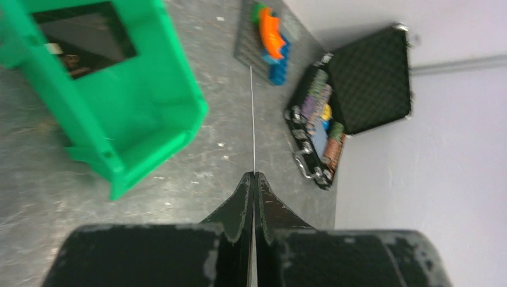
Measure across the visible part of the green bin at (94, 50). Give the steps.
Real size ≈ 13.4 cm
Opposite edges: (48, 107), (167, 17)
Apparent size = √((167 - 48)² + (107 - 17)²) = 149 px
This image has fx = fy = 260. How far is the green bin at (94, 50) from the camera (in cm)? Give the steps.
Depth = focal length × real size / apparent size = 260 × 13.4 / 149 = 23.4 cm
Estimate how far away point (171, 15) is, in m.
0.34
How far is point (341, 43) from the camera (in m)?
0.74
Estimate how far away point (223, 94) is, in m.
0.42
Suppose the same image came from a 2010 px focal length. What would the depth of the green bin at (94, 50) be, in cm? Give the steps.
Depth = focal length × real size / apparent size = 2010 × 13.4 / 149 = 180.8 cm
